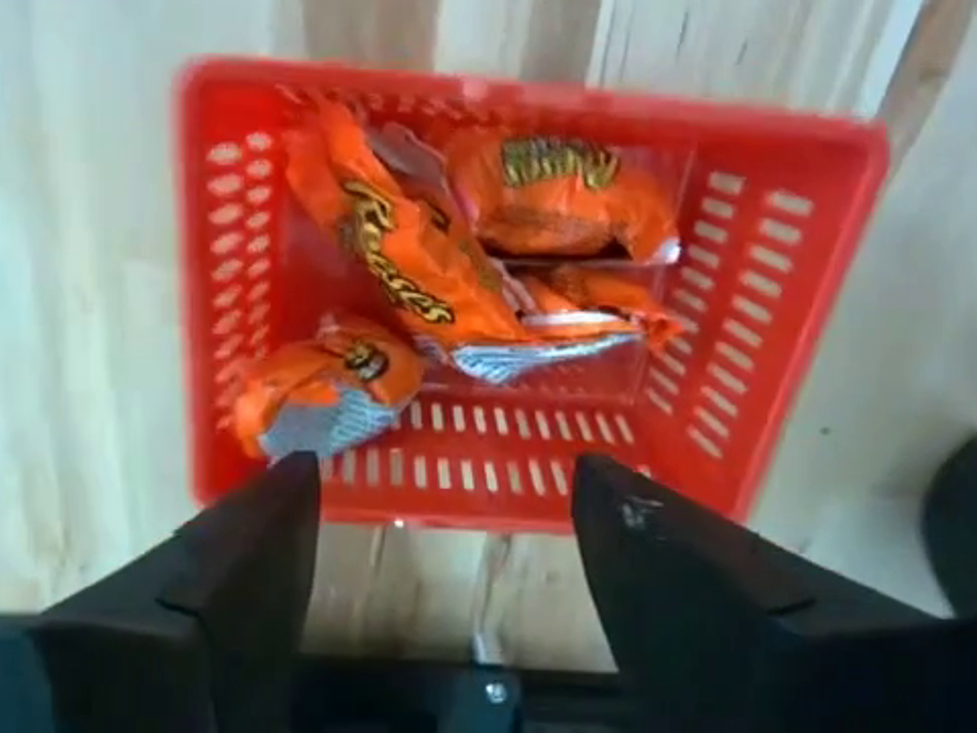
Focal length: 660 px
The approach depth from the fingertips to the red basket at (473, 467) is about three inches.
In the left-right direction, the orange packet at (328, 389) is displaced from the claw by one inch left.
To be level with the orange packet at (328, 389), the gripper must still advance three inches.
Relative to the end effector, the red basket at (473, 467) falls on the right.
